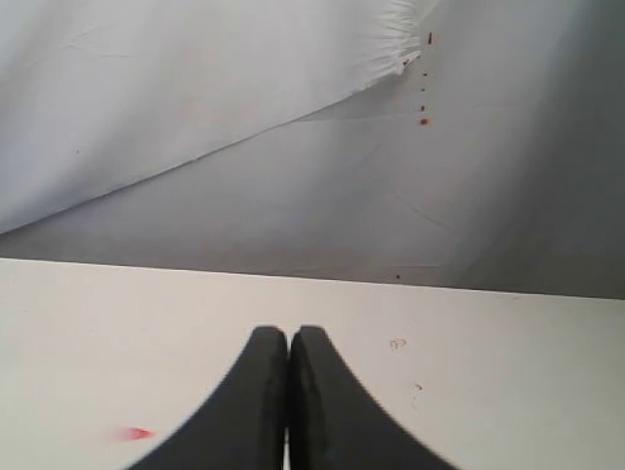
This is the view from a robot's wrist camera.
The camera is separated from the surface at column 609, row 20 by 82 cm.
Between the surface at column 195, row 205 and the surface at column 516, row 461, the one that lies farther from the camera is the surface at column 195, row 205.
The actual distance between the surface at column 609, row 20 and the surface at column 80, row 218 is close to 80 cm.
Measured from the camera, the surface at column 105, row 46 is 87 cm away.
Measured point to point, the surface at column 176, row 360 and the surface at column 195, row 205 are 44 cm apart.
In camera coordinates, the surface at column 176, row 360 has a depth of 55 cm.
